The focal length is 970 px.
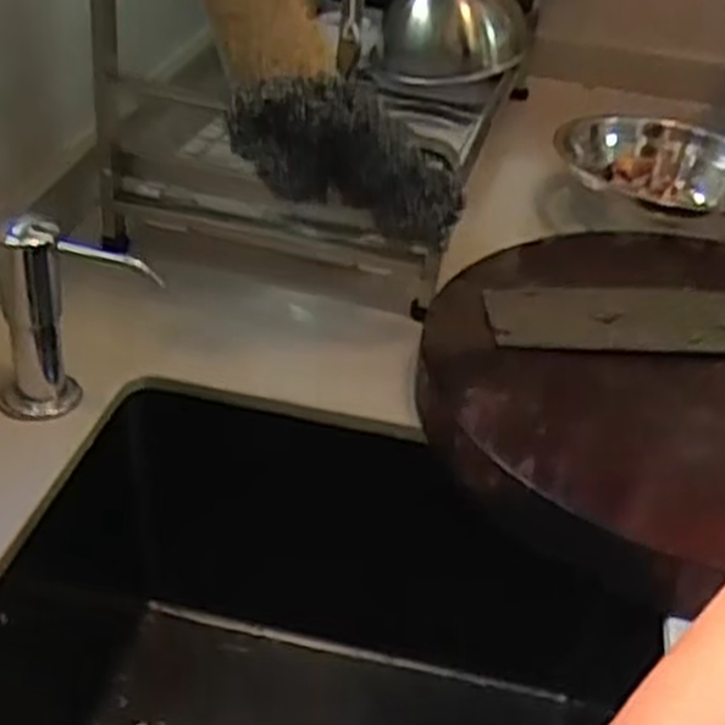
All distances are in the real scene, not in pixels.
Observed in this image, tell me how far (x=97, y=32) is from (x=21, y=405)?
0.271 metres

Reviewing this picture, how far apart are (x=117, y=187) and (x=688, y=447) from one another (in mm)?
460

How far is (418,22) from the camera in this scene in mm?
1036

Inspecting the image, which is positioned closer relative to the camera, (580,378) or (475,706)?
(580,378)

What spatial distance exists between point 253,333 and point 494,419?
0.257 metres

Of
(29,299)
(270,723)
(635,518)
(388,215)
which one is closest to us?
(635,518)

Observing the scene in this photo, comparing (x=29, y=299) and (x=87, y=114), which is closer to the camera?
(x=29, y=299)

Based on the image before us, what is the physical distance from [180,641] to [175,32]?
46.2 cm

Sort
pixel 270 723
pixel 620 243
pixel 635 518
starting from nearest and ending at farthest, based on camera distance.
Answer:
pixel 635 518 → pixel 270 723 → pixel 620 243

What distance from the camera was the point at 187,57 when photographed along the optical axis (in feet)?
2.598

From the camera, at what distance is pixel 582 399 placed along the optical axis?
58.0cm

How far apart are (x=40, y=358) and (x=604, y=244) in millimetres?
436

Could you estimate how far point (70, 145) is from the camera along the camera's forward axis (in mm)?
775

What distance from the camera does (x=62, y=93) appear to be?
28.97 inches

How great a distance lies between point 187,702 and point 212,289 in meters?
0.312

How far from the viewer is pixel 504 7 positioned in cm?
102.4

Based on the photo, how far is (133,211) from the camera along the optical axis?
0.751 metres

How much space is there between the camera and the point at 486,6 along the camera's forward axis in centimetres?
98.8

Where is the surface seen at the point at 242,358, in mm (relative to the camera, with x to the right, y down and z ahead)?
(-87, -3, 702)

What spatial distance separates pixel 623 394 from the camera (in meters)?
0.587

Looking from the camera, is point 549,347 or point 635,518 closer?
point 635,518

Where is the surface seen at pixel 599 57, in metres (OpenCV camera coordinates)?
(0.273, -0.349, 1.153)

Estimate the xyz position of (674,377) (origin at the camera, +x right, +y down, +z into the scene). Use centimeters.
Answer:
(19.4, 1.0, 61.1)
